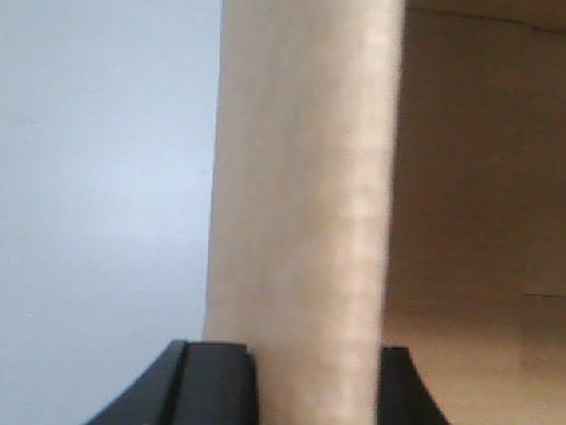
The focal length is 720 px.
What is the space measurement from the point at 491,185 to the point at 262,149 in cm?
25.2

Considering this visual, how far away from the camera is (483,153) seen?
1.161 feet

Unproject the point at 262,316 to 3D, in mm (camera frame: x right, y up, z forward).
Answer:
(-3, -16, 110)

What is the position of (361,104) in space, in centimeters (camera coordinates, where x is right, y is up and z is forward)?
(0.9, 1.2, 8.2)

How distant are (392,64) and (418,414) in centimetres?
4.4

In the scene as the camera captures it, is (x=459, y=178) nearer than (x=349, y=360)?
No

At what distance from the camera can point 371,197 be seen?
0.263 ft

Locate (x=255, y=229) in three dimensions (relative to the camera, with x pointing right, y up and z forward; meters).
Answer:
(-0.005, -0.003, 0.124)

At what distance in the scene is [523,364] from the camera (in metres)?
0.34

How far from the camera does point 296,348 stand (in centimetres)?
8.8

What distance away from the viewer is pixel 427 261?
344mm

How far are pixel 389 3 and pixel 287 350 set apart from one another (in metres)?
0.04

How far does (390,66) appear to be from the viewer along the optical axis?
0.08 metres

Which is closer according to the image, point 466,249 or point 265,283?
point 265,283

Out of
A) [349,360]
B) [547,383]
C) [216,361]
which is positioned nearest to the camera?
[349,360]

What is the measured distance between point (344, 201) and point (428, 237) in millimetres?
271

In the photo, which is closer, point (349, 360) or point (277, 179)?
point (349, 360)

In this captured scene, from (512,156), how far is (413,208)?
2.30 inches

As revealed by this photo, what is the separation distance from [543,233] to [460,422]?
103 millimetres

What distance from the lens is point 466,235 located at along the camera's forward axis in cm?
34.8

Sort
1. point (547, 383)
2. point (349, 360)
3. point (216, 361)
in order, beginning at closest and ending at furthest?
1. point (349, 360)
2. point (216, 361)
3. point (547, 383)

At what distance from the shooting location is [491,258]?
1.146 ft

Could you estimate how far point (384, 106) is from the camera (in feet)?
0.27
